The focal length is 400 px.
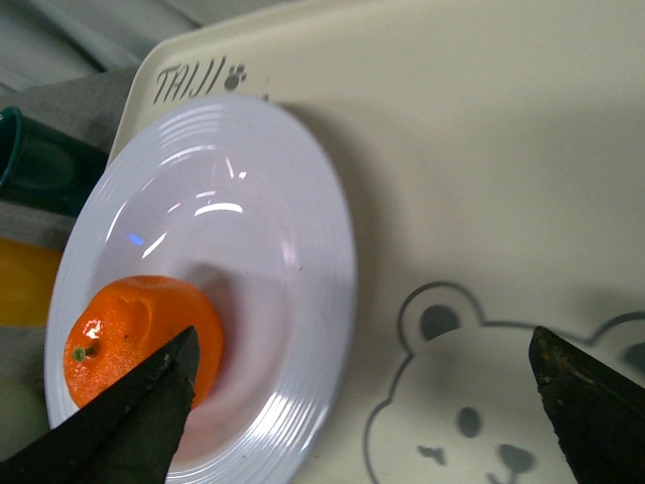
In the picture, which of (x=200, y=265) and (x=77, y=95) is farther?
(x=77, y=95)

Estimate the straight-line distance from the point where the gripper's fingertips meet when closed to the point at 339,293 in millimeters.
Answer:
63

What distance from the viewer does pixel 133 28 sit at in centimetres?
30.7

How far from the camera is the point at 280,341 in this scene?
196 mm

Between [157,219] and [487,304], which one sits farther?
[157,219]

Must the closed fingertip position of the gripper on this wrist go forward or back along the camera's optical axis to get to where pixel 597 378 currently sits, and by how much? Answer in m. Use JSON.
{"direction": "back", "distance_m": 0.021}

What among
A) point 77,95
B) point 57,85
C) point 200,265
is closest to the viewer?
point 200,265

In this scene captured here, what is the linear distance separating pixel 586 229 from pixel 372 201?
3.40 inches

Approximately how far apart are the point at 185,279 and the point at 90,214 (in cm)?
8.8

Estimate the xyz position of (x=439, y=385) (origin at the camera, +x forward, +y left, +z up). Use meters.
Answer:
(0.152, -0.045, -0.053)

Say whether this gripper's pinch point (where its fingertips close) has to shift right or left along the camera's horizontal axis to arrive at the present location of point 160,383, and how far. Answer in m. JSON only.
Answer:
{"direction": "left", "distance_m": 0.040}

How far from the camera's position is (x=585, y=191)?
143 millimetres

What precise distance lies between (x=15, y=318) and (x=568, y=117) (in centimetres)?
37.3

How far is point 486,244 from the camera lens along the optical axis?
0.157 m

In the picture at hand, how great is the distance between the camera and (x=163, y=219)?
26.8cm

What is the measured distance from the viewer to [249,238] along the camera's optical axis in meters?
0.227

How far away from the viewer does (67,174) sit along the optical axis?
0.323 meters

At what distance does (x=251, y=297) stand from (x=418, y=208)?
0.325 feet

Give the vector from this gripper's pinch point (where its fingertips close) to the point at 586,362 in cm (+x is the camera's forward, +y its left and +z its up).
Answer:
(-1.6, -4.8, -0.2)

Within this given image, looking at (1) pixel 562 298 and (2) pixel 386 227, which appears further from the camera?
(2) pixel 386 227

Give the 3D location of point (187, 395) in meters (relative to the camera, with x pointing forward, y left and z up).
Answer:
(0.093, 0.031, -0.035)

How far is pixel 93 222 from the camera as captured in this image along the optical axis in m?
0.268

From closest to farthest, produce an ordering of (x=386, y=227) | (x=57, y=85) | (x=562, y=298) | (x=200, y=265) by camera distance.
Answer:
1. (x=562, y=298)
2. (x=386, y=227)
3. (x=200, y=265)
4. (x=57, y=85)

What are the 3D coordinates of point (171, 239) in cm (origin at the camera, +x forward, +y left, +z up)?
(26.6, 10.0, 0.5)

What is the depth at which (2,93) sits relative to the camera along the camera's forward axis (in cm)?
54.1

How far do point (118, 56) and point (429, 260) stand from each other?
1.151ft
